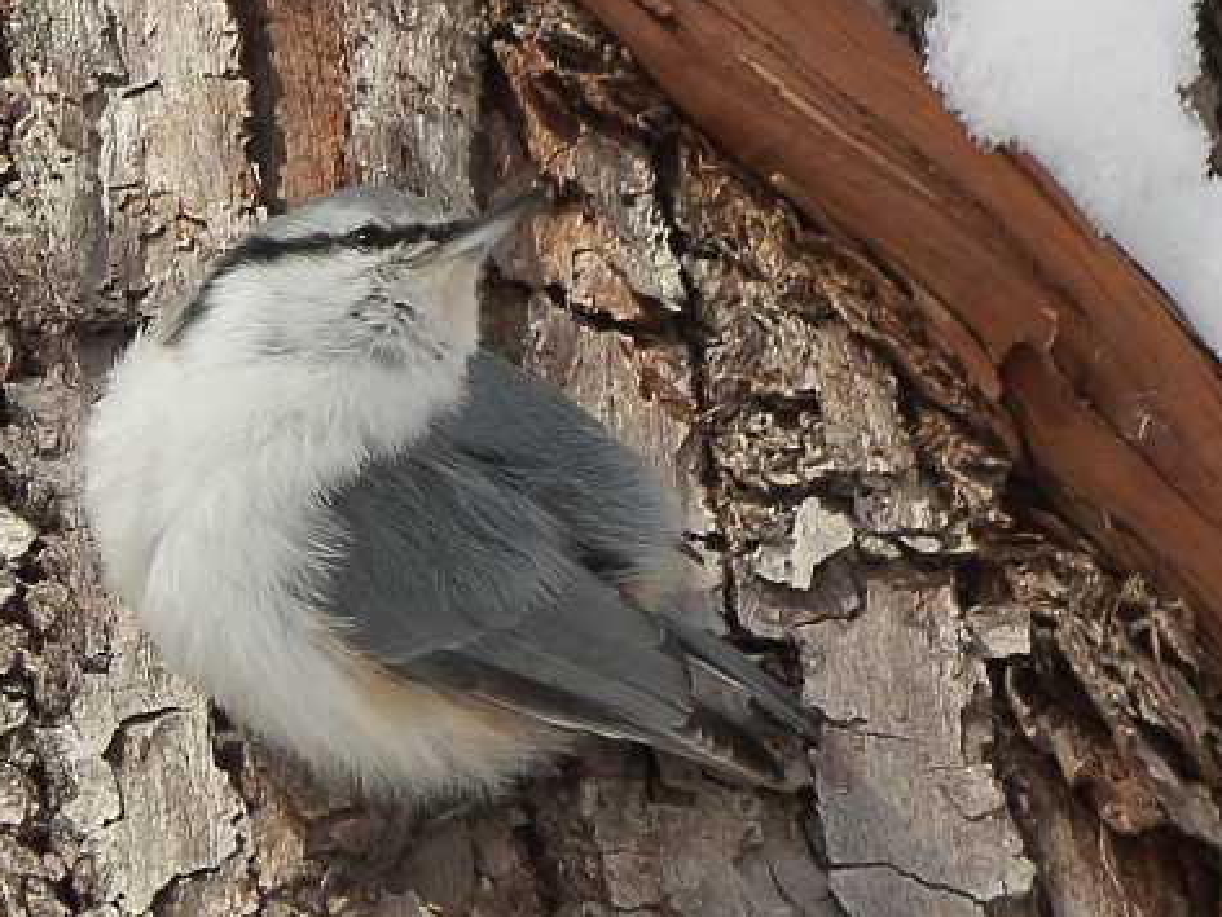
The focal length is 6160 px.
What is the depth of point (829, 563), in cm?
84.4
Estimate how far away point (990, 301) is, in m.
0.850
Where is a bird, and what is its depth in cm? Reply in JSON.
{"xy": [405, 527], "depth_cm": 80.1}
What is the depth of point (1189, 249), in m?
0.871
